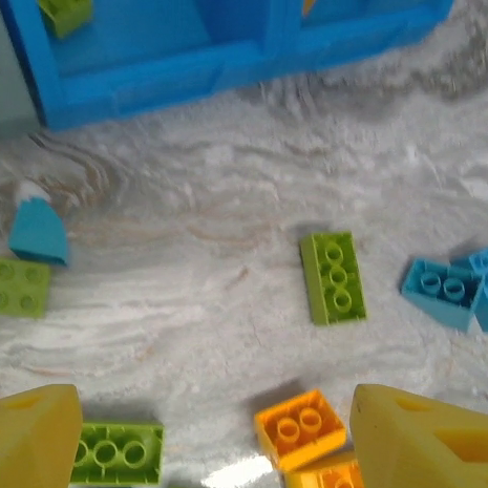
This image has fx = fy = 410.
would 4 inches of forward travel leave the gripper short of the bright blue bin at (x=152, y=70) Yes.
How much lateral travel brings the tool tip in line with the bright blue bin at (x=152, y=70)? Left 1.5 inches.
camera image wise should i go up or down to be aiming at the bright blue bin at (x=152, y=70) Up.
